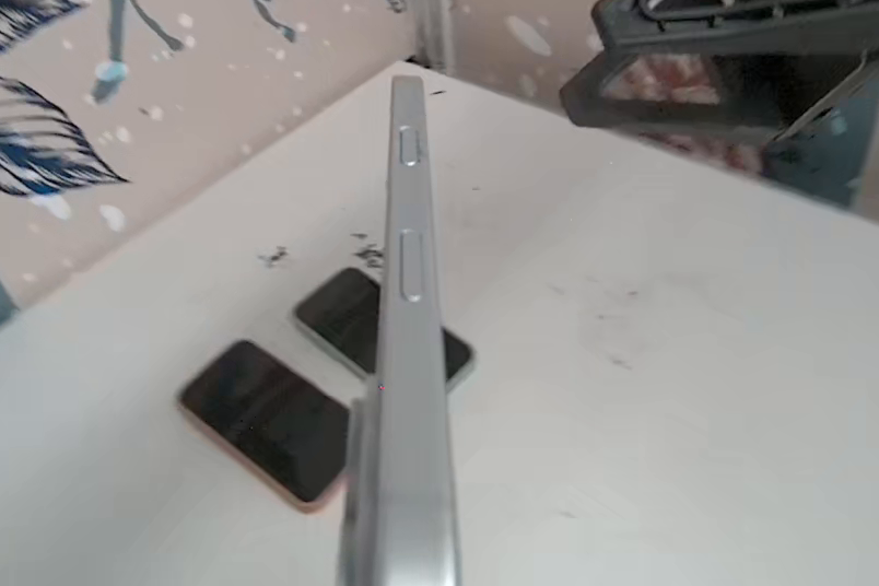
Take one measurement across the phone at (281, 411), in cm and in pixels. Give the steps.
Real size ≈ 6.9 cm
Edges: (241, 460), (306, 382)
Size in the image = √((306 - 241)² + (460 - 382)²) = 102 px
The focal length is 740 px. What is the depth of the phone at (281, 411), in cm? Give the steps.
Distance = focal length × real size / size in the image = 740 × 6.9 / 102 = 50.1 cm
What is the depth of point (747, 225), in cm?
64.5
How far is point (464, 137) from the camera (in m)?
0.795
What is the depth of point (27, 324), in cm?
65.2
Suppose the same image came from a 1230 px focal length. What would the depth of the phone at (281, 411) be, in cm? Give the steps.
Distance = focal length × real size / size in the image = 1230 × 6.9 / 102 = 83.2 cm
